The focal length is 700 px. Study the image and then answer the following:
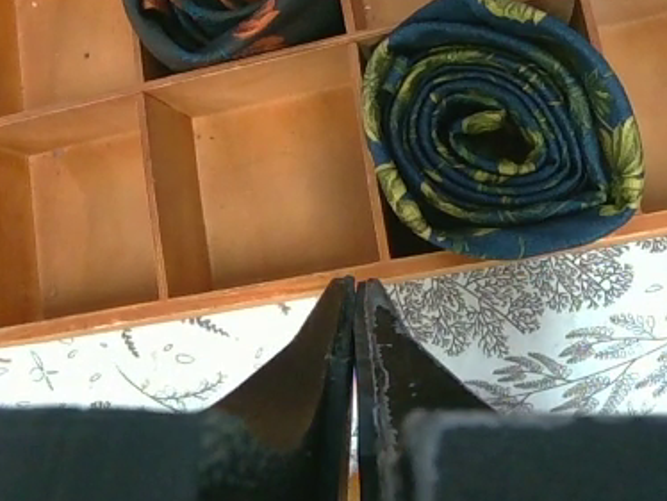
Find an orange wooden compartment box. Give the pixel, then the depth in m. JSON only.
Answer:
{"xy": [141, 318], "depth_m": 0.261}

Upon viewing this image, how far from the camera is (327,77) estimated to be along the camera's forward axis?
28.1 centimetres

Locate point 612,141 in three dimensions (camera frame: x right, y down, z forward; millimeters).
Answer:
(88, -35, 216)

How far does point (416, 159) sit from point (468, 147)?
20 millimetres

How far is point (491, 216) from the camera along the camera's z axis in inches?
9.18

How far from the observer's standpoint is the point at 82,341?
32.0 cm

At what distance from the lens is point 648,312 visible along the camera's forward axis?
26.7cm

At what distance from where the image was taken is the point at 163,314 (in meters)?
0.259

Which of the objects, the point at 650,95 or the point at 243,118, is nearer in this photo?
the point at 650,95

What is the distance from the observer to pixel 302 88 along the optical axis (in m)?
0.289

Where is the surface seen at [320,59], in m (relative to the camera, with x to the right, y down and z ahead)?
(-0.005, -0.073, 0.263)

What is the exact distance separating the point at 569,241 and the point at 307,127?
127 mm

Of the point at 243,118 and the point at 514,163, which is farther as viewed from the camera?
the point at 243,118

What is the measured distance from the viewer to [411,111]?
0.802ft

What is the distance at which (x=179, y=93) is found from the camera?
0.904ft

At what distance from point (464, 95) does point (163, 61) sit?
0.109 metres

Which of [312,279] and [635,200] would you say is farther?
[312,279]

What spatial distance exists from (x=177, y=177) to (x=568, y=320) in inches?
6.56
